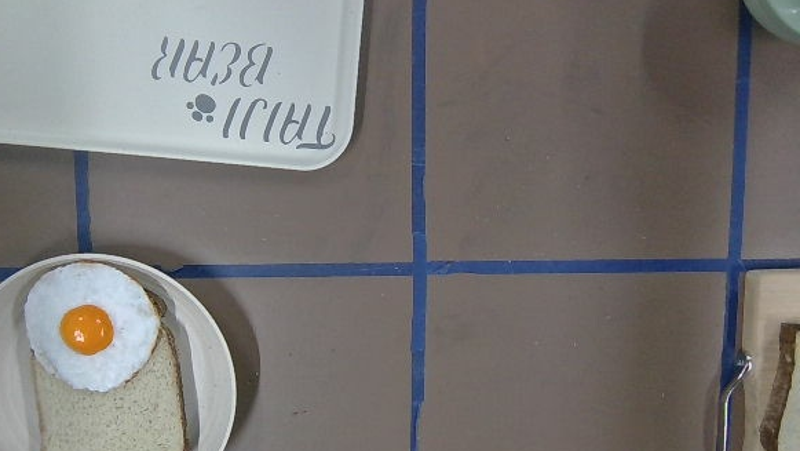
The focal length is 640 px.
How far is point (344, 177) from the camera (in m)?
0.467
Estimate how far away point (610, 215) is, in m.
0.474
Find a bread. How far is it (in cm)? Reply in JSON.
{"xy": [128, 425], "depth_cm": 46.2}
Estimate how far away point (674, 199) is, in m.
0.474
